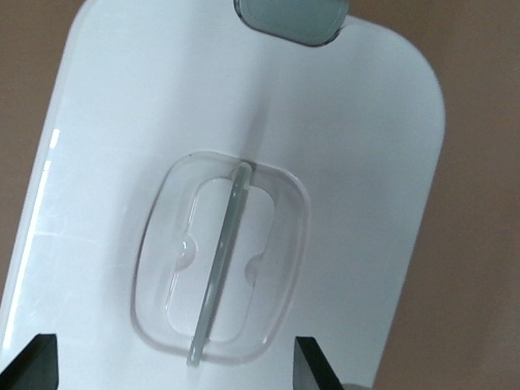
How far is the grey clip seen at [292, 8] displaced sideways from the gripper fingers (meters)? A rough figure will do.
0.06 to the right
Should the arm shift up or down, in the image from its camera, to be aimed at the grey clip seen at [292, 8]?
up
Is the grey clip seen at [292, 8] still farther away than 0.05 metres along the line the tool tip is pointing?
Yes.
